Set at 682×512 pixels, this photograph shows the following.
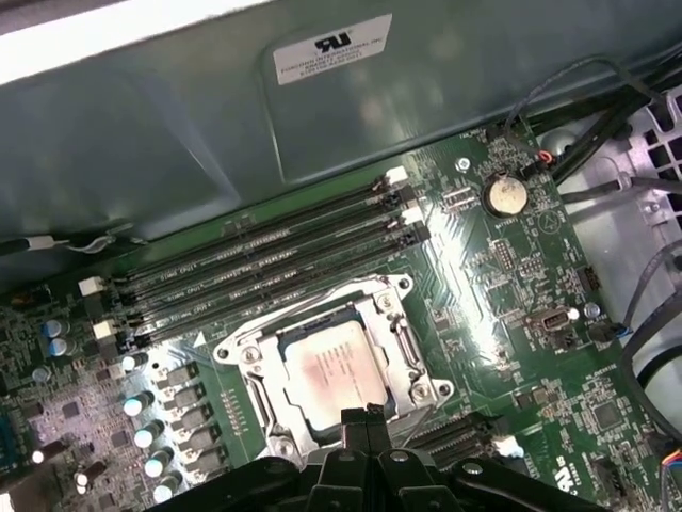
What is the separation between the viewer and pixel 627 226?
0.784 feet

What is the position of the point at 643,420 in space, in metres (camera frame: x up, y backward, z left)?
(-0.082, -0.215, -0.157)

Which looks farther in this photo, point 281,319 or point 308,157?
point 281,319

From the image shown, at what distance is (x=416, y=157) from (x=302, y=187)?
61mm

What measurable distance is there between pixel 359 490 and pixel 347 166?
0.502 ft

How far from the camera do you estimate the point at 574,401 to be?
0.700ft

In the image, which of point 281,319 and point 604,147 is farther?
point 604,147

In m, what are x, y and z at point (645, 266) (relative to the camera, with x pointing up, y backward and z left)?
(-0.003, -0.237, -0.174)

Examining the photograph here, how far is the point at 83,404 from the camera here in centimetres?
19.6

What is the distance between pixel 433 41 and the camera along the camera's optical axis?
0.388ft

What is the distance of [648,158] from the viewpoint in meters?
0.24

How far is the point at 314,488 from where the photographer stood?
0.300 ft

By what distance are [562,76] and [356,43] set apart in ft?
0.47

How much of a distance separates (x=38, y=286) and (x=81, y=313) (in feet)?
0.08

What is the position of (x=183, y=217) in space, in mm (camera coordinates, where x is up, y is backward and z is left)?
(21, -202, 74)

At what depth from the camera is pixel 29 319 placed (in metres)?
0.20

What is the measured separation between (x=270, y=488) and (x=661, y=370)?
236mm

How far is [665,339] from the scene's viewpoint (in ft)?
0.76

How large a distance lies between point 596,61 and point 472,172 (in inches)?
2.79

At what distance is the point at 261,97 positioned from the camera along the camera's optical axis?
115mm

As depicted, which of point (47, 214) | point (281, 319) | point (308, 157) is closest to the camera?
point (47, 214)

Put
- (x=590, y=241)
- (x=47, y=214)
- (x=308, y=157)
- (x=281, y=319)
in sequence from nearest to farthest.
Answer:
(x=47, y=214) → (x=308, y=157) → (x=281, y=319) → (x=590, y=241)
